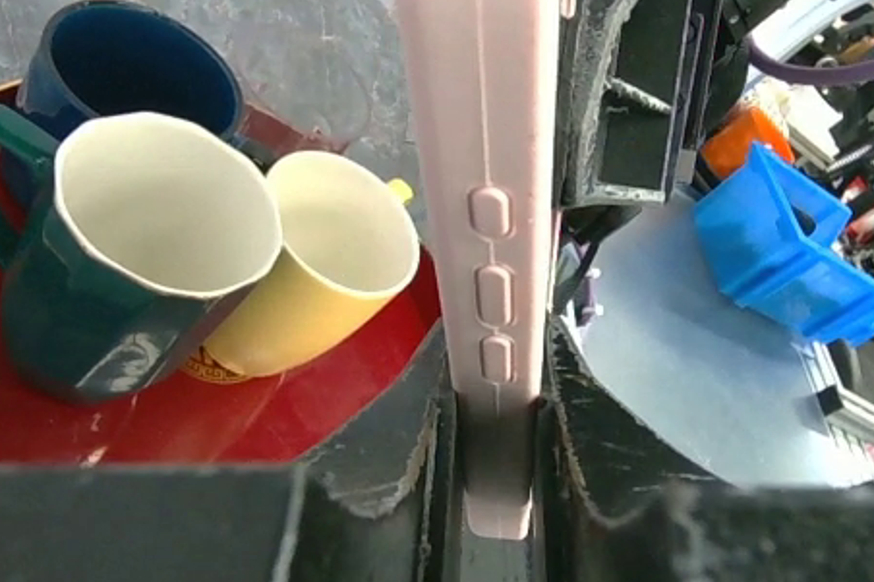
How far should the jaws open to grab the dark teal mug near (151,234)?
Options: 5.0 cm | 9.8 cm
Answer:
9.8 cm
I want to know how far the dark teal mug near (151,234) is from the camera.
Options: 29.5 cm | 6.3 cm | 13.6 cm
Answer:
29.5 cm
